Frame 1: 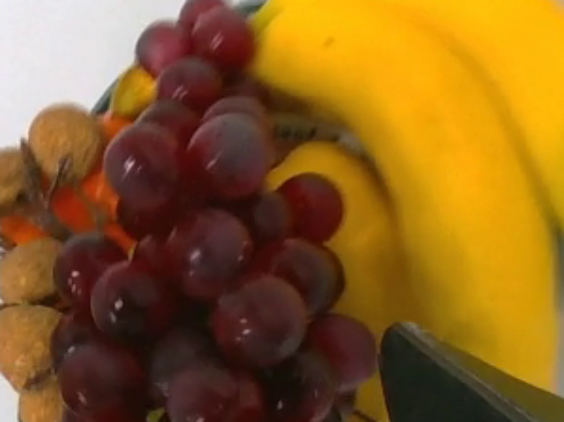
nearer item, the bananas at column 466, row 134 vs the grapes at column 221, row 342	the grapes
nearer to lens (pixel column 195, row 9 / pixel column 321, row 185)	pixel column 321, row 185
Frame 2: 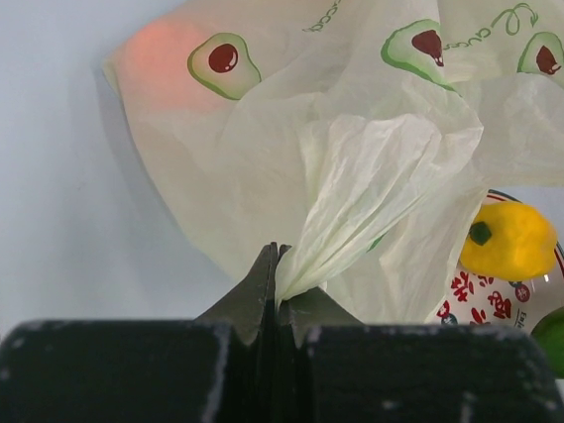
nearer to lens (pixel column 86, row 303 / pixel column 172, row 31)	pixel column 86, row 303
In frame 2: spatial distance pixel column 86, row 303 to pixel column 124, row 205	7.9 cm
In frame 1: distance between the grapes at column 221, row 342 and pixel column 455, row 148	8.9 cm
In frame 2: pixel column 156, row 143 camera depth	32.0 cm
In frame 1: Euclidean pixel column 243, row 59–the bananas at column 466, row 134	7.4 cm
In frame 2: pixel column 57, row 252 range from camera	28.9 cm
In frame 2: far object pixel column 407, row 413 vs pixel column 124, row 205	pixel column 124, row 205
